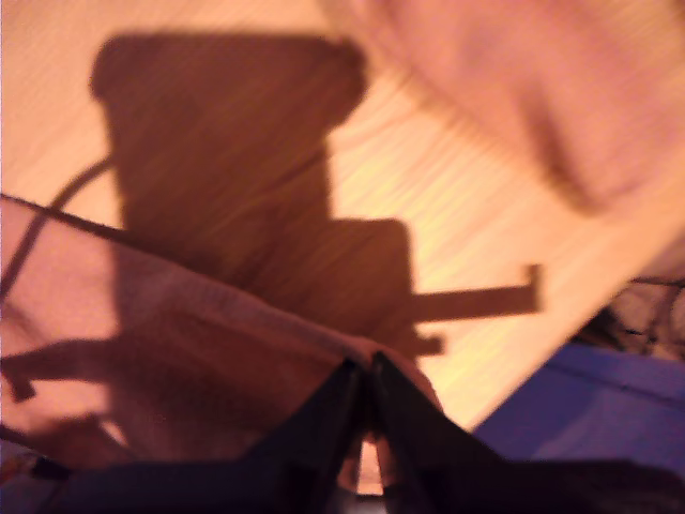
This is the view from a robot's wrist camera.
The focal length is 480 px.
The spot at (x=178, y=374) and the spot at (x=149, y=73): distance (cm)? 11.9 centimetres.
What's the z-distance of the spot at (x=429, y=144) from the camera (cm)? 20.7 centimetres.
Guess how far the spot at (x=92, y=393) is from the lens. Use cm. 19.2 centimetres.
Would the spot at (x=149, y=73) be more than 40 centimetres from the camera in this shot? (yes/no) No.
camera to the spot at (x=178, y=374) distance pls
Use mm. 186 millimetres.
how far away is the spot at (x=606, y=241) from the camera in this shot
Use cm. 22.1 centimetres.
